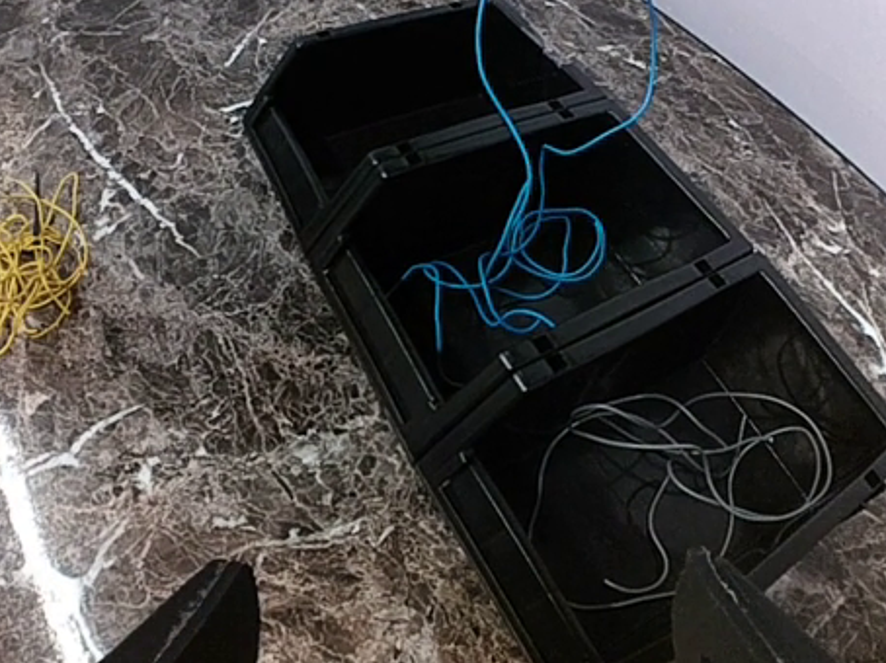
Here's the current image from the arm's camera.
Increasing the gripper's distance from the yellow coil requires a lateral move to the right.
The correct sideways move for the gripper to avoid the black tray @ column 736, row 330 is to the left.
